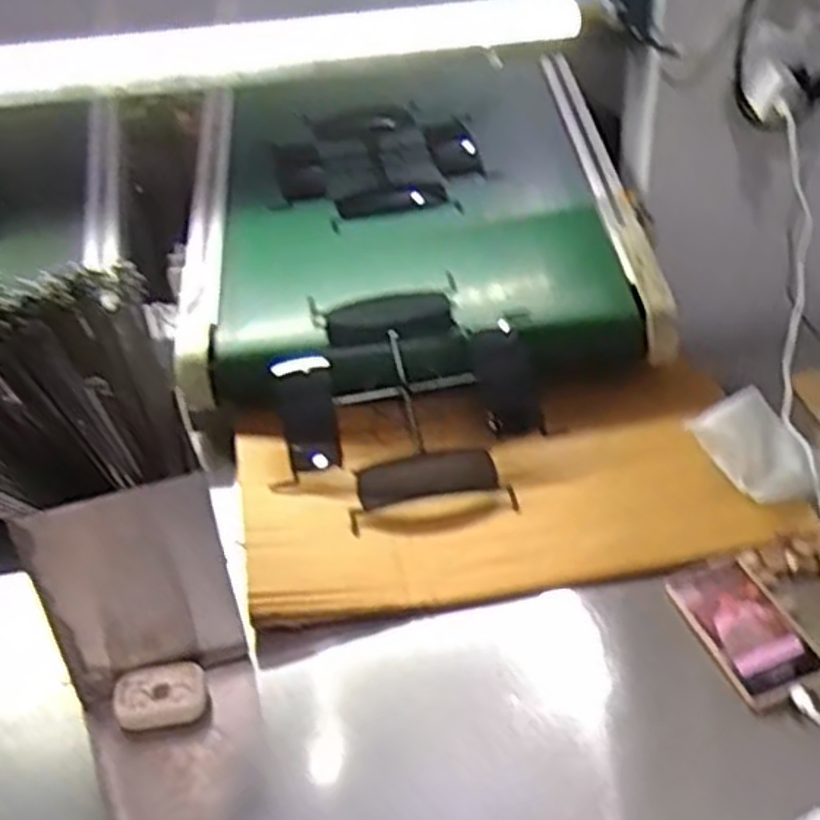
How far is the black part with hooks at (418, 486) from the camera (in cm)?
100.3
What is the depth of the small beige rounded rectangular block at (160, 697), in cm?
79.7
